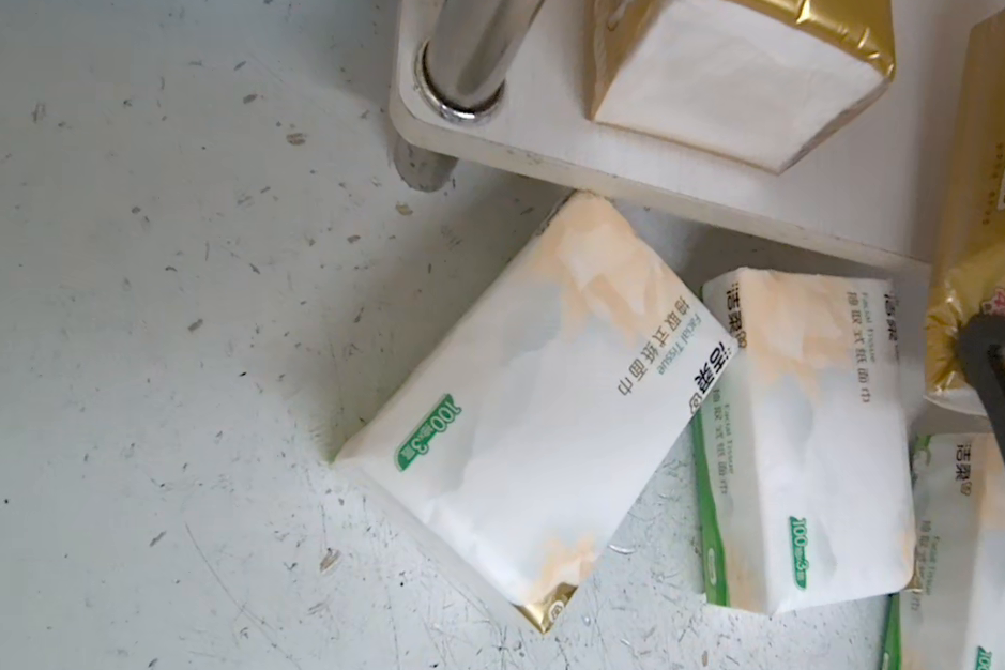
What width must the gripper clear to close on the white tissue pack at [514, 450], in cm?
8.5
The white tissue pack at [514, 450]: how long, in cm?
13.1
